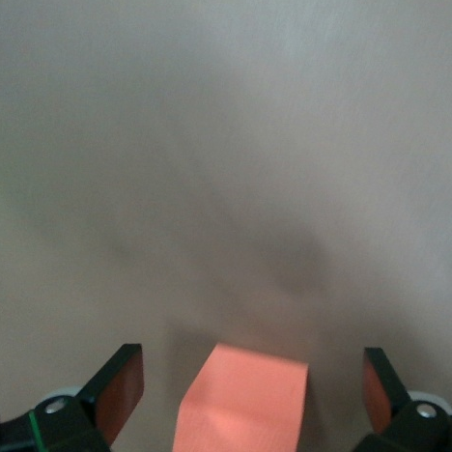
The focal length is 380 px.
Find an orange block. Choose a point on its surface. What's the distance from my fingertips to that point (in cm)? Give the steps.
Where the fingertips would meet: at (253, 365), depth ≈ 16.4 cm
Orange block: at (244, 401), depth ≈ 18.9 cm
Forward = object depth − fingertip depth = 18.9 − 16.4 = 2.5 cm
Right of the fingertips ≈ -0.6 cm
Down from the fingertips ≈ 2.7 cm
Distance = √(forward² + right² + down²) = √(2.5² + (-0.6)² + 2.7²) = 3.7 cm
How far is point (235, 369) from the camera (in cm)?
21.6
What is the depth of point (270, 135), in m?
0.219
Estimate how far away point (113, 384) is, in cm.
12.3
